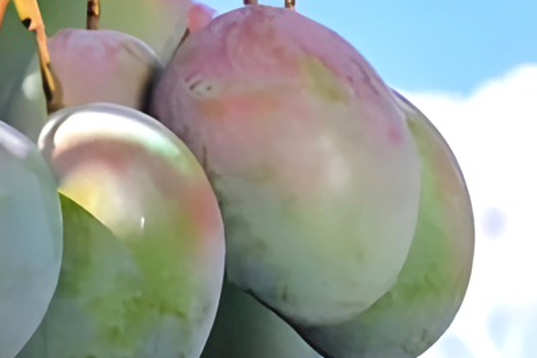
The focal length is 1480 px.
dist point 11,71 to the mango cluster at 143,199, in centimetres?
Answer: 7.9 centimetres
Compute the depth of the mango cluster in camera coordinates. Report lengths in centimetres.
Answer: 46.7 centimetres
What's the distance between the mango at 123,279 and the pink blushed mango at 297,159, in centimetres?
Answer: 7.4 centimetres
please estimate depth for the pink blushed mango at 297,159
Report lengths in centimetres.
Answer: 48.9 centimetres
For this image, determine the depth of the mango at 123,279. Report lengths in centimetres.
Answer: 46.2 centimetres
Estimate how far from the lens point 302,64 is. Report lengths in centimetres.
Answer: 50.7 centimetres
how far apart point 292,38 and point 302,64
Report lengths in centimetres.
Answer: 1.1 centimetres
